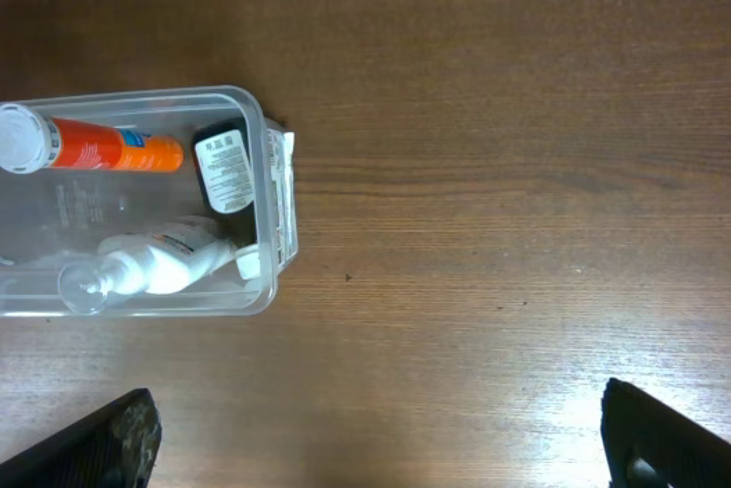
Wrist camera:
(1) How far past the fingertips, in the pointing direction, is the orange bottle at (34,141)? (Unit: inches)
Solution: 6.0 in
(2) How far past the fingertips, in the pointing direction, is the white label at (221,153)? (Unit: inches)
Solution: 9.5 in
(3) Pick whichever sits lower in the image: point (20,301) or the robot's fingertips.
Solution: the robot's fingertips
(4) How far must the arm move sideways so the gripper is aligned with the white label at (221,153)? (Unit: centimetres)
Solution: left: 9.9 cm
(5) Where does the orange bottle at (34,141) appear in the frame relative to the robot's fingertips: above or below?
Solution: above
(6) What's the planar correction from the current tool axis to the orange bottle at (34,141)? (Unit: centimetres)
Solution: left: 16.5 cm, then up: 2.7 cm
